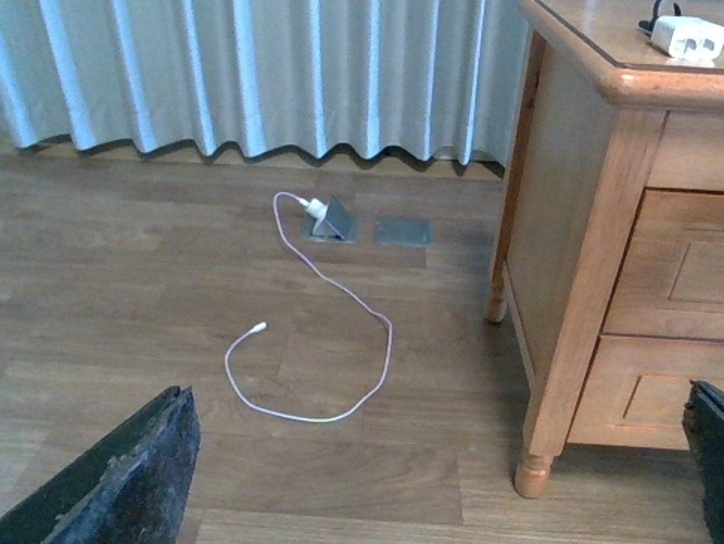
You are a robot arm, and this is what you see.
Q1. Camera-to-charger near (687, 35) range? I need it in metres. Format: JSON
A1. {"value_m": 0.429}

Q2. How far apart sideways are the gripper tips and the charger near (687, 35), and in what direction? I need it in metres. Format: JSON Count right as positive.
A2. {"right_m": 0.220}

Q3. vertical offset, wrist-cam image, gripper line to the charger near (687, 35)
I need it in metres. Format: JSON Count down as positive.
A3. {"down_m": -0.017}

